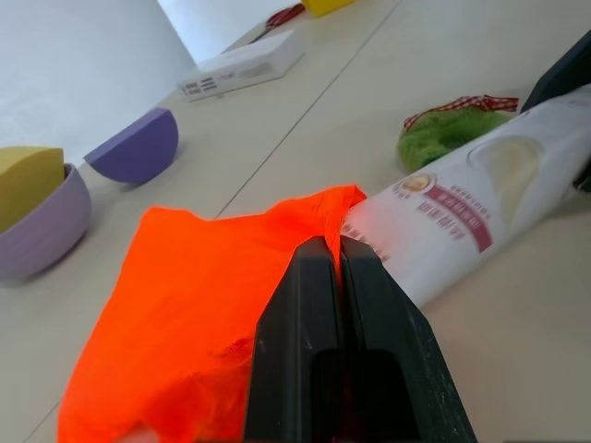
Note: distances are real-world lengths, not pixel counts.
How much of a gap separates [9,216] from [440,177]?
37.5 cm

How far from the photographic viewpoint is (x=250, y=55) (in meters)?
0.49

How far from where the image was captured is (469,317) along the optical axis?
140 millimetres

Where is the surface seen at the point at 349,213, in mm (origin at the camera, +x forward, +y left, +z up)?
(132, -19, 4)

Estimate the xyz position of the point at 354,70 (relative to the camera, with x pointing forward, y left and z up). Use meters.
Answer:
(0.389, -0.062, 0.165)

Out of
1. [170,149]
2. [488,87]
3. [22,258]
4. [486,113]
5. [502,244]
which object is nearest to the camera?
[502,244]

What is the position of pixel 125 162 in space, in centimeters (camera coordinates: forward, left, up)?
(39.7, 18.8, 6.7)

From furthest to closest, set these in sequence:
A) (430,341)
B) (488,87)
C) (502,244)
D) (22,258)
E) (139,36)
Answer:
1. (139,36)
2. (22,258)
3. (488,87)
4. (502,244)
5. (430,341)

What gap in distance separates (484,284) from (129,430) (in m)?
0.16

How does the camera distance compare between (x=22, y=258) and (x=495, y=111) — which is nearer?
(x=495, y=111)

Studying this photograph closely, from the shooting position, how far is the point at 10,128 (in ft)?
2.26

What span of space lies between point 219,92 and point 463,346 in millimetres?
505

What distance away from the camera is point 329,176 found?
0.26m

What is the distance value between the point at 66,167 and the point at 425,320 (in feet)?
1.39

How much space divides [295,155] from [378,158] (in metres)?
0.08

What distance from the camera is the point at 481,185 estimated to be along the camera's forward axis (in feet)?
0.44

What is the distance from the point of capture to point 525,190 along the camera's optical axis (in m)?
0.14

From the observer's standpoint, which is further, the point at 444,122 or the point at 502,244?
the point at 444,122

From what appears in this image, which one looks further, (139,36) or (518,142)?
(139,36)

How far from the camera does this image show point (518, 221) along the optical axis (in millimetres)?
142

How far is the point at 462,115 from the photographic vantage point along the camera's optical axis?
20.5 centimetres

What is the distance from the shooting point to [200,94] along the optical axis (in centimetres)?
55.9

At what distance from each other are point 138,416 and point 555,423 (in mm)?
147
